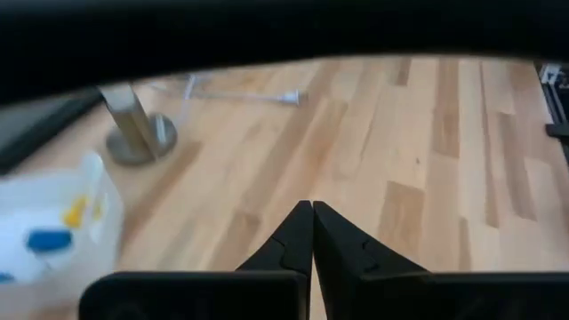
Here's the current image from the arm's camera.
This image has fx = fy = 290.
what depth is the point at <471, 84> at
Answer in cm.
53.5
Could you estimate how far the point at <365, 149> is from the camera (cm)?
42.4
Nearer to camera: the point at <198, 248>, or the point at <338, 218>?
point at <338, 218>
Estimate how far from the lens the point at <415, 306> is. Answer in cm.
3.9
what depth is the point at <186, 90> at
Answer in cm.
51.6
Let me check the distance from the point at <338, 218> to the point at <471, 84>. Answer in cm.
57.9
